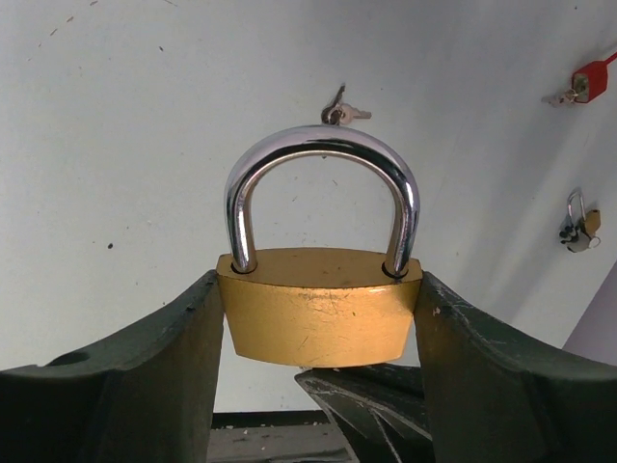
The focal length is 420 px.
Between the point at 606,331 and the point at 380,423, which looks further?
the point at 606,331

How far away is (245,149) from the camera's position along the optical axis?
30.3 cm

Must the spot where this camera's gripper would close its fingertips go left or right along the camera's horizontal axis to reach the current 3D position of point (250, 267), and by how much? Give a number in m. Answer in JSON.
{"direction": "left", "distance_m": 0.025}

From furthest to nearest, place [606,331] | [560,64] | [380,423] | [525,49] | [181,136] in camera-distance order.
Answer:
[606,331], [560,64], [525,49], [181,136], [380,423]

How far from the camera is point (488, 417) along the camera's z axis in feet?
0.25

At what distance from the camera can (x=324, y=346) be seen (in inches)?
5.22

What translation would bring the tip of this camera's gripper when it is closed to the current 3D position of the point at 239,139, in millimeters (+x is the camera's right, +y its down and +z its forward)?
(-55, -85, 149)

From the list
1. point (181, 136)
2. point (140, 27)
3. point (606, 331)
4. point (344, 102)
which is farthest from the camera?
point (606, 331)

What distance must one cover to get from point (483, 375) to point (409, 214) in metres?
0.05

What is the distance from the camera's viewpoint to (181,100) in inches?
10.70

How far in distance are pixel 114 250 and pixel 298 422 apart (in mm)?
277

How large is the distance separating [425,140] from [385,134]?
0.05m

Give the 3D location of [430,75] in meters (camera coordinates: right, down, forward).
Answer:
(0.103, -0.131, 0.344)

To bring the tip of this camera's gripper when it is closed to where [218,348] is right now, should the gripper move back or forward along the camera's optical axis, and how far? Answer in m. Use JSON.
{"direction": "back", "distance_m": 0.027}

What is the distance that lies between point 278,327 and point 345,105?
231 millimetres

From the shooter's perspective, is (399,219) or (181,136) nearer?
(399,219)

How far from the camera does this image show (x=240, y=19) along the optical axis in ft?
0.88

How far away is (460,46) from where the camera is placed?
34.4 cm

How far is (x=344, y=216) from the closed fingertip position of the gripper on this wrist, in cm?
22.0

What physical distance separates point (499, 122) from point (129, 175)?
33.7 centimetres

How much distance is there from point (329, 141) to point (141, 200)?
0.21 metres

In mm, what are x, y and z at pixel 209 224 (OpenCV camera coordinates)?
(-74, -5, 314)

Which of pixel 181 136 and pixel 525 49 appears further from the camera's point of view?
pixel 525 49

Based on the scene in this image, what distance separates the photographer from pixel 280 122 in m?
0.31

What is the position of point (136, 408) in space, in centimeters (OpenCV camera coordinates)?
(-2.9, 2.9, 7.0)

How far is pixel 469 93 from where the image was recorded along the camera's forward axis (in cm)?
36.8

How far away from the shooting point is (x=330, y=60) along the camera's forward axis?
302 mm
